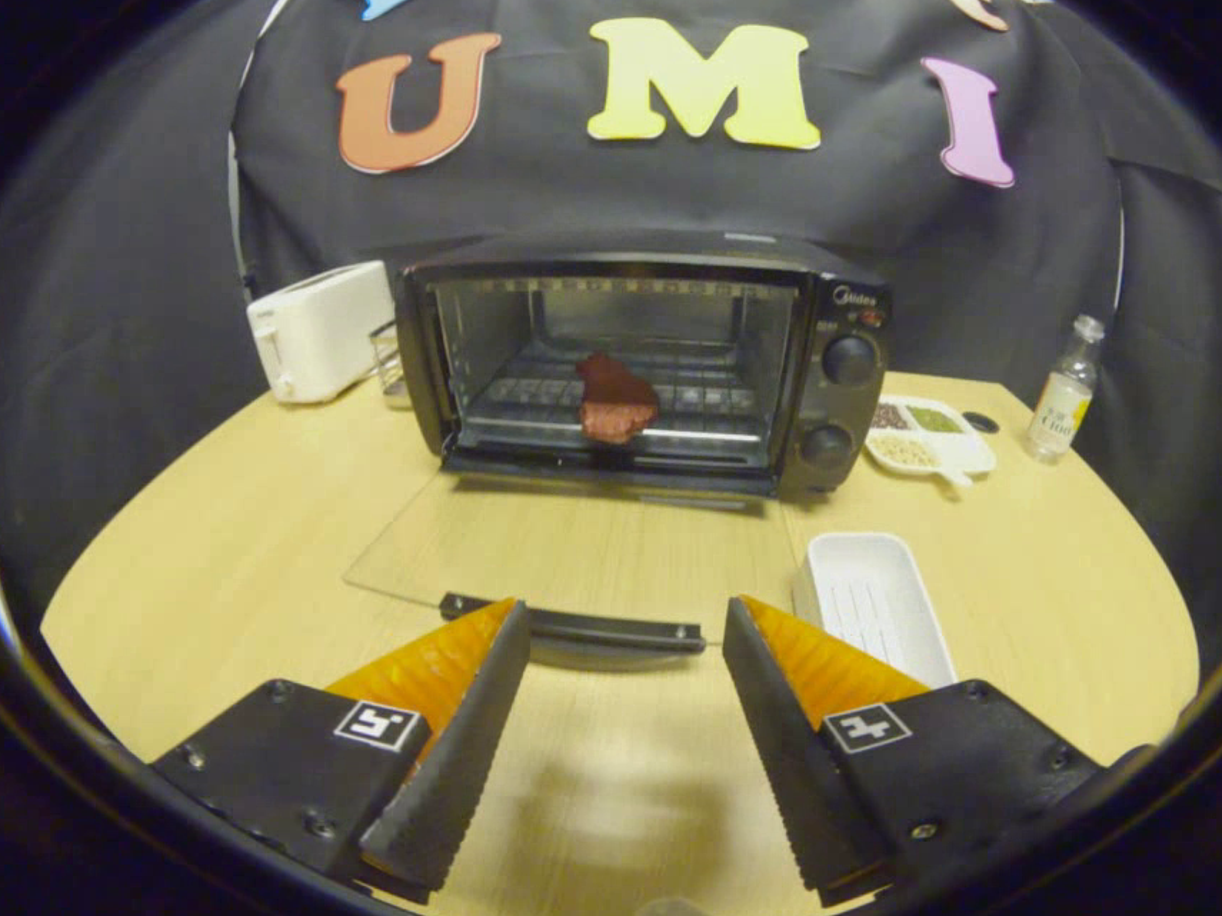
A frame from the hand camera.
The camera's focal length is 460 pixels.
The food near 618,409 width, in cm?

roughly 5.9cm

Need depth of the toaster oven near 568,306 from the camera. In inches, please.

roughly 20.7in

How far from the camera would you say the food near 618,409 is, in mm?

roughly 351mm

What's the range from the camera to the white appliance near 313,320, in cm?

roughly 44.3cm

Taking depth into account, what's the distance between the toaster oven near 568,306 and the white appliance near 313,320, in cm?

roughly 32.1cm

